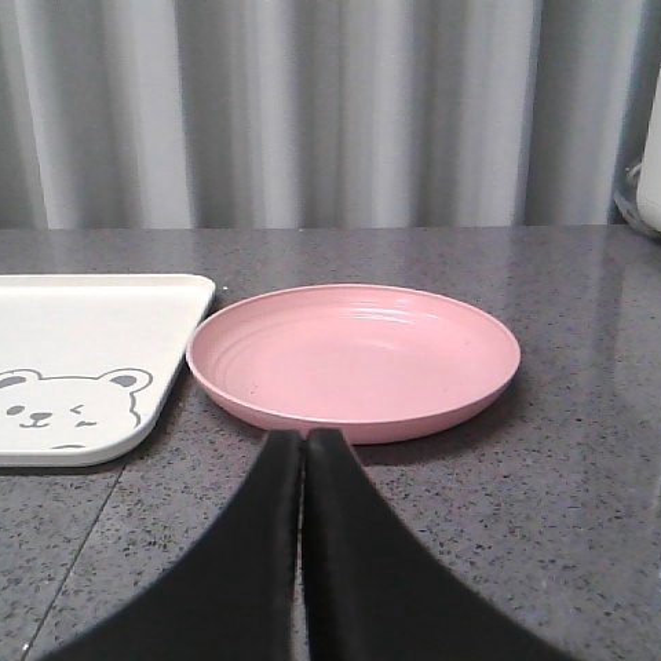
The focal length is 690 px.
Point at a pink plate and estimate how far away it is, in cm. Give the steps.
Location: (378, 364)
Endpoints: (188, 352), (512, 374)
Size in pixels = sqrt((512 - 188)^2 + (374 - 352)^2) = 325 px
Actual size: about 18.3 cm
Distance = focal length * actual size / size in pixels = 690 * 18.3 / 325 = 38.9 cm
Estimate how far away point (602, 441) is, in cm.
35.4
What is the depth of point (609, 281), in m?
0.580
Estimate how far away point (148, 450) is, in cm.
35.2
